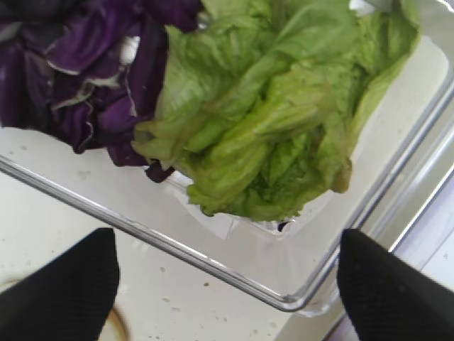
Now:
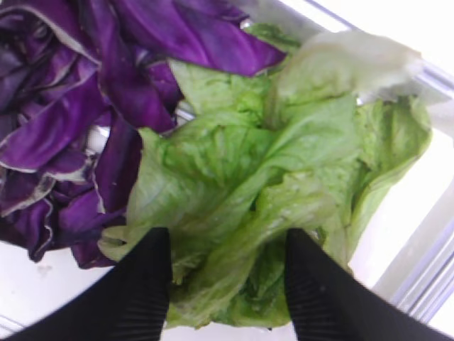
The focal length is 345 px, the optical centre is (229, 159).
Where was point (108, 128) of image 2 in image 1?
[138, 39]
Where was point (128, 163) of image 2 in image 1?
[155, 68]
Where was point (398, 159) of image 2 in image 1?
[393, 61]
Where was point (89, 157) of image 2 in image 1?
[122, 65]
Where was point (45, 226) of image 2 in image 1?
[87, 123]
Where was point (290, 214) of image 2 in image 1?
[296, 100]
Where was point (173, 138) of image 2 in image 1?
[194, 33]
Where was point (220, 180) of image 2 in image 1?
[234, 71]
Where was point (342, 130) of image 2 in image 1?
[339, 20]
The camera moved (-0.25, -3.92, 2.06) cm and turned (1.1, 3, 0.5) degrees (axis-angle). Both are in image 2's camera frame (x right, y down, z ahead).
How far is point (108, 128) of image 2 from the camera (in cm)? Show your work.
Same point in image 1: (138, 39)
Lens distortion: small
Without the rotation = (138, 39) rotated by (-1.1, -3, -0.5) degrees = (118, 45)
Parallax in y = 45 - 128 = -83 px
Pixels from centre = 45 - 159 = -114 px
Depth = (focal length * move down - pixels from centre * move ahead) / parallax = (345 * (-3.92) - (-114) * 2.06) / (-83) = (-1352.4 - (-234.84)) / (-83) = -1117.56 / (-83) = 13.5 cm
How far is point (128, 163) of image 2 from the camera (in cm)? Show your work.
Same point in image 1: (155, 68)
Lens distortion: small
Without the rotation = (155, 68) rotated by (-1.1, -3, -0.5) degrees = (136, 75)
Parallax in y = 75 - 163 = -88 px
Pixels from centre = 75 - 159 = -84 px
Depth = (focal length * move down - pixels from centre * move ahead) / parallax = (345 * (-3.92) - (-84) * 2.06) / (-88) = (-1352.4 - (-173.04)) / (-88) = -1179.36 / (-88) = 13.4 cm
